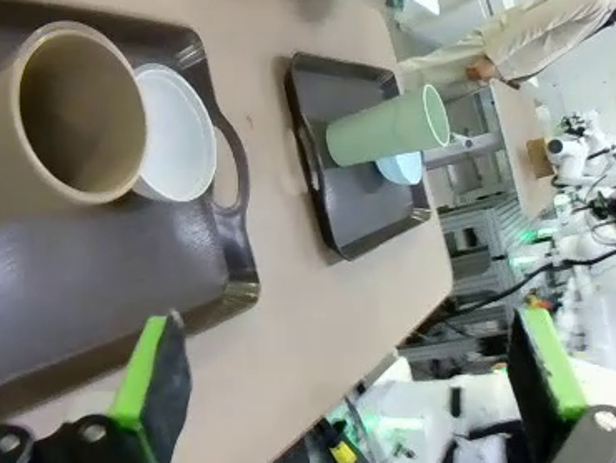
To end up at the beige tumbler located at <49, 139>, should the green tumbler located at <408, 122> be nudged left or right?

left

Is the green tumbler located at <408, 122> wider than 9 cm in width? Write 1 for yes and 0 for no.

0

From the camera's viewpoint, does the green tumbler located at <408, 122> sit closer or farther than the beige tumbler located at <49, 139>?

farther

